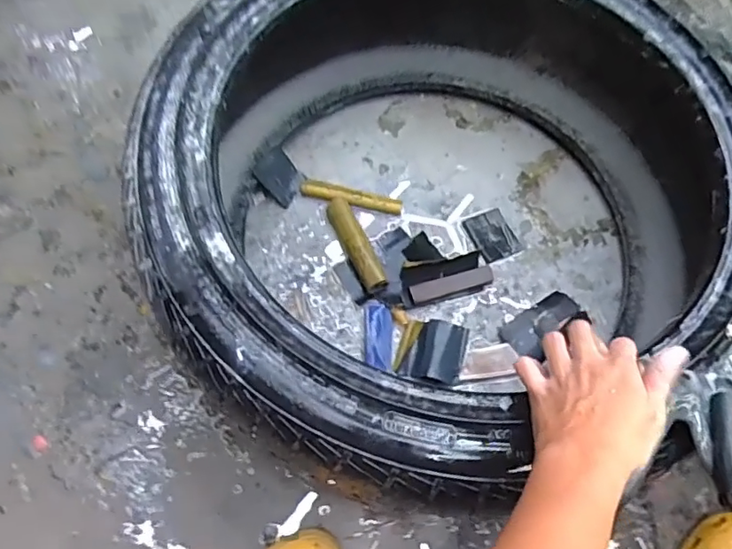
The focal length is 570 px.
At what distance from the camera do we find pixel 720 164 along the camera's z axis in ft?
1.912

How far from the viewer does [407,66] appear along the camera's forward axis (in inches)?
34.82

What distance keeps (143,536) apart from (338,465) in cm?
31.2

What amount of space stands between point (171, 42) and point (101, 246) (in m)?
0.310

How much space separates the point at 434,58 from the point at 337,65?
15.3 cm

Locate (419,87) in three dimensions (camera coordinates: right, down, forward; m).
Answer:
(0.082, -0.287, 0.868)

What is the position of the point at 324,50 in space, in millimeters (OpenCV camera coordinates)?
(-64, -347, 877)

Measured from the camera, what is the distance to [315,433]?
0.433 metres

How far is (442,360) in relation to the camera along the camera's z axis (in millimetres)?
687

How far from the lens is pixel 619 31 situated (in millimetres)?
671

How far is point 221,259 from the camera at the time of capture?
49.0cm

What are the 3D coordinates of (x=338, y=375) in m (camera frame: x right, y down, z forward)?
(-0.022, 0.080, 0.451)

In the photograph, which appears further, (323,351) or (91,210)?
(91,210)

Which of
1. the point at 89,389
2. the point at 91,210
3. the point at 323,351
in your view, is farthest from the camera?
the point at 91,210

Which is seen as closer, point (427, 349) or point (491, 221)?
point (427, 349)

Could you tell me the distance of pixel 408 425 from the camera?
0.433 metres

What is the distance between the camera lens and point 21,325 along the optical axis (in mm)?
714

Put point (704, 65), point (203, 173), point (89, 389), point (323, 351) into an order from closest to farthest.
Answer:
point (323, 351) → point (203, 173) → point (704, 65) → point (89, 389)

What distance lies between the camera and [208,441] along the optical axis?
0.656m

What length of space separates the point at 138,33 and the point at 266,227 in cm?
41.3

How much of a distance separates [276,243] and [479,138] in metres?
0.351

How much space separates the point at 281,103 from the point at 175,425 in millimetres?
482
